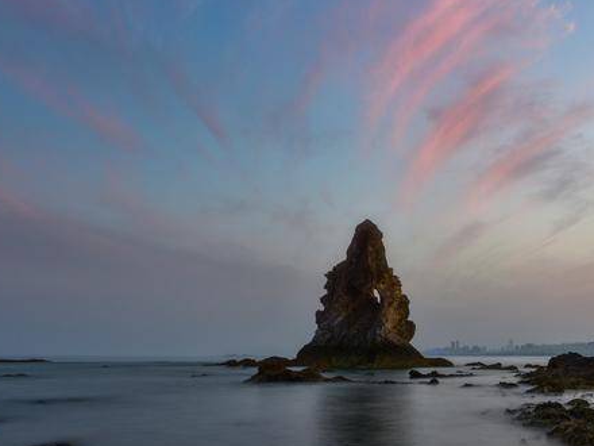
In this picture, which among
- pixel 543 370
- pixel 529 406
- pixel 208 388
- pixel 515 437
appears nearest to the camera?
pixel 515 437

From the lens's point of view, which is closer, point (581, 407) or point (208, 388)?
point (581, 407)

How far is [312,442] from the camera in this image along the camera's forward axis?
22.1m

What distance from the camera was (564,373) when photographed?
61.2m

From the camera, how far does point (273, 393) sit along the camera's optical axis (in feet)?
154

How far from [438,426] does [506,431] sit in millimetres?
3912

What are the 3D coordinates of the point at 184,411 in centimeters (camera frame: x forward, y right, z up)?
(3540, -693, -1175)

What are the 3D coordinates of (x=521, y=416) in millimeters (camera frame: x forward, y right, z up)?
(27563, 11505, -9948)

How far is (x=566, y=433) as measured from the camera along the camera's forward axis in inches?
797

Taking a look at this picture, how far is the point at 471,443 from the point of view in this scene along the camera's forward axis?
823 inches

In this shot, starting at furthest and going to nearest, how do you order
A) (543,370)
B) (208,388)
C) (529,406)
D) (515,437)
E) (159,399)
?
(543,370) → (208,388) → (159,399) → (529,406) → (515,437)

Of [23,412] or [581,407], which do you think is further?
[23,412]

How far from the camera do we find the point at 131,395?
49.9 metres

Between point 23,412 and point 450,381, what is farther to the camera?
point 450,381

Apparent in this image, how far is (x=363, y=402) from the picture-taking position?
39005 mm

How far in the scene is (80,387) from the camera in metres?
63.3

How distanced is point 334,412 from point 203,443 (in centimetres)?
1187

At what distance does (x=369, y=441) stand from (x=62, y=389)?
45.3 metres

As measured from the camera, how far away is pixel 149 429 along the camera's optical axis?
1065 inches

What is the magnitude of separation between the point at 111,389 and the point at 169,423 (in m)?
31.8

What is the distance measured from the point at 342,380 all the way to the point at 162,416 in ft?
119

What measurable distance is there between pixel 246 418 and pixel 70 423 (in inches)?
353

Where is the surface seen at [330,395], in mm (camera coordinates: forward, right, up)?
(44543, 2703, -13834)
